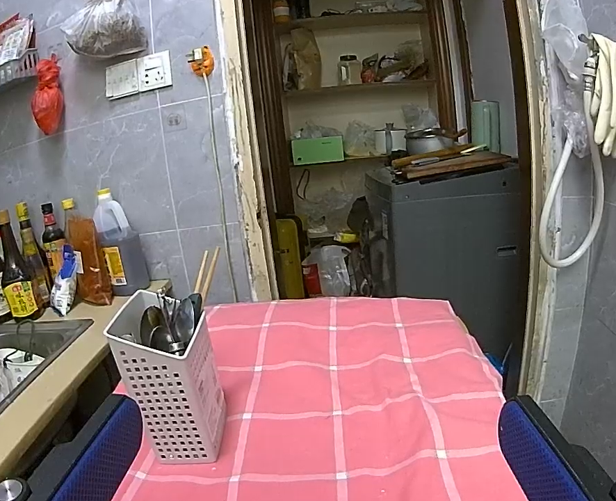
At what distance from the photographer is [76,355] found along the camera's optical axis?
0.645 meters

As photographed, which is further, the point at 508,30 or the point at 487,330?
the point at 487,330

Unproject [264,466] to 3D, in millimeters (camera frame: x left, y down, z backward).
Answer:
(45, 214, -386)

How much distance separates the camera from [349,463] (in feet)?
1.254

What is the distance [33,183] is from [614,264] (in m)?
1.432

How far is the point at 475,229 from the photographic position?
1286mm

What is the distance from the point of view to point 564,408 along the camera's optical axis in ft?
3.352

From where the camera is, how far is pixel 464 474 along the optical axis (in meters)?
0.338

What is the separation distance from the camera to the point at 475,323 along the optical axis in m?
1.374

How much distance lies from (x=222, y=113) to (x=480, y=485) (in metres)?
0.838

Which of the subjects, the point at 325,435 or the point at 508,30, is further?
the point at 508,30

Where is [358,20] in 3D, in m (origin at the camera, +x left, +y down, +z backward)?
(-0.248, -1.182, -1.954)

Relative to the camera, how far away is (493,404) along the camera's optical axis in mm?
435

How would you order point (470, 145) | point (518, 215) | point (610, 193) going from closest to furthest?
point (610, 193)
point (518, 215)
point (470, 145)

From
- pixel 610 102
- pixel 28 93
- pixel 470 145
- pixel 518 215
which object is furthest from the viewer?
pixel 470 145

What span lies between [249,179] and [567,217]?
2.460 ft

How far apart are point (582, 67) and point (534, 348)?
2.372 ft

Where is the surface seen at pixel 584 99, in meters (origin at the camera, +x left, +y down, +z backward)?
(-0.536, -0.307, -0.671)

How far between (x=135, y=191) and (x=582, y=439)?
51.82 inches

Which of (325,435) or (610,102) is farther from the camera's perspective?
(610,102)

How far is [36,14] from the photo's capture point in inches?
32.35

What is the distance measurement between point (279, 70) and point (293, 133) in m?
0.340

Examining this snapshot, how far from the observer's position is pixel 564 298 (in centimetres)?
93.7
